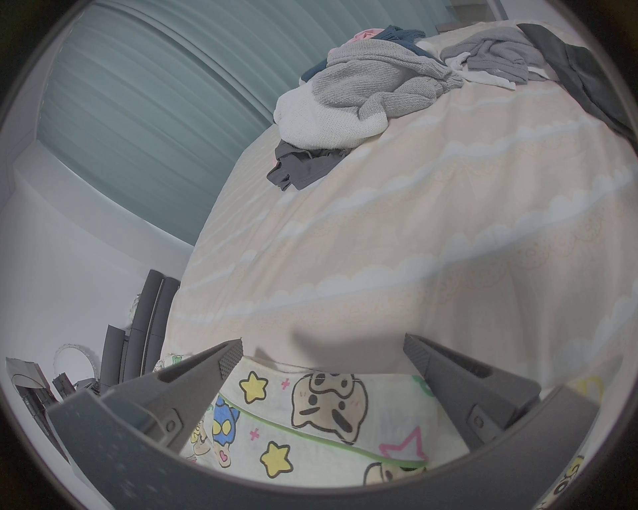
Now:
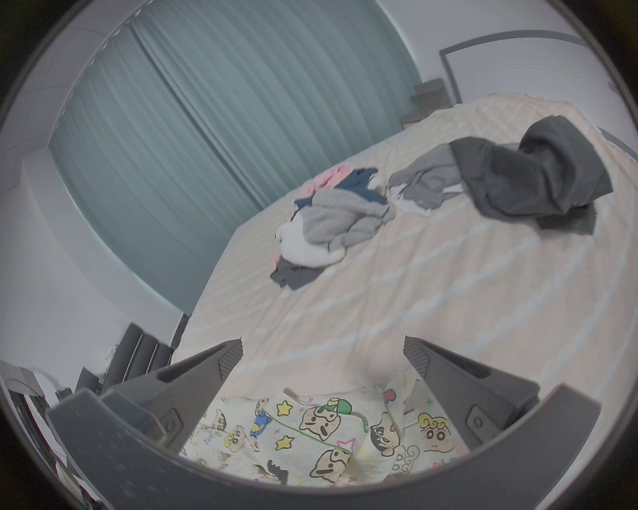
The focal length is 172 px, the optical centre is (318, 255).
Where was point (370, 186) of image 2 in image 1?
[418, 45]
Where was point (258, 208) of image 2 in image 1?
[267, 125]
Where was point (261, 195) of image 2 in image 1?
[268, 109]
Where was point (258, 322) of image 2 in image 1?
[248, 244]
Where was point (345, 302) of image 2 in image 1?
[399, 192]
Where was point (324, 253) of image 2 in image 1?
[350, 120]
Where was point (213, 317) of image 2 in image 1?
[208, 246]
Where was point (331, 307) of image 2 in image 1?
[367, 203]
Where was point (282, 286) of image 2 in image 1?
[284, 188]
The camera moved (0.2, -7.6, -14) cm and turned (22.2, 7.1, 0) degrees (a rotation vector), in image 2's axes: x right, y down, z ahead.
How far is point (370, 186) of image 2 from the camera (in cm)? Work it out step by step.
Match in image 1: (418, 45)
Lens distortion: too large to triangulate
Estimated depth: about 41.0 cm
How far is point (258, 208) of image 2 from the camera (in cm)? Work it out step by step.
Match in image 1: (267, 125)
Lens distortion: too large to triangulate
Estimated depth: about 129.0 cm
